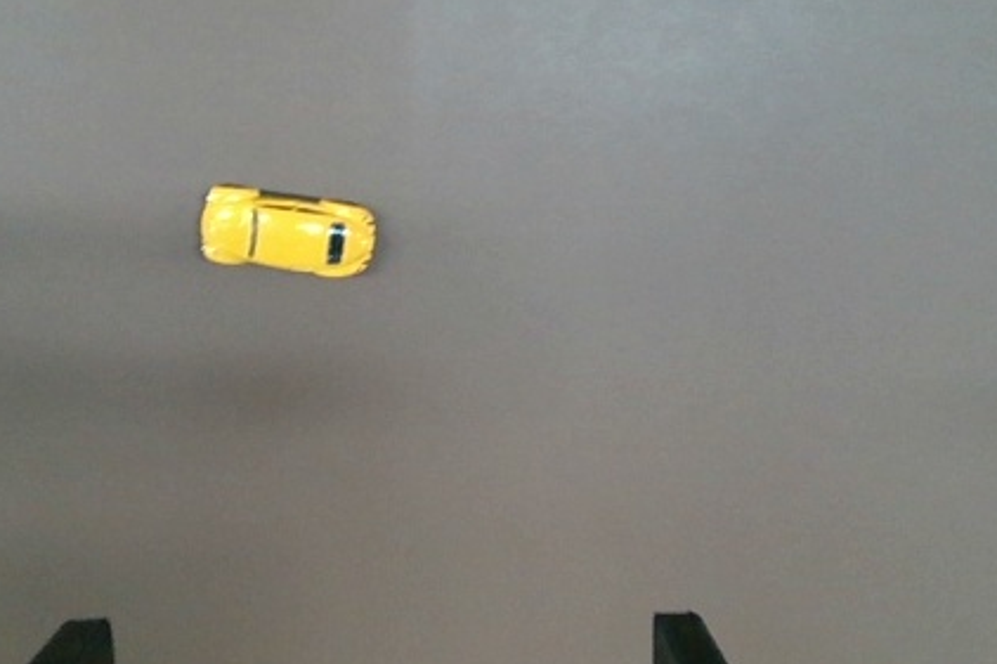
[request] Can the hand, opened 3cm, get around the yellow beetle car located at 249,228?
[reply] No.
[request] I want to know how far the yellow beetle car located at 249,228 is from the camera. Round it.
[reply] 54cm.
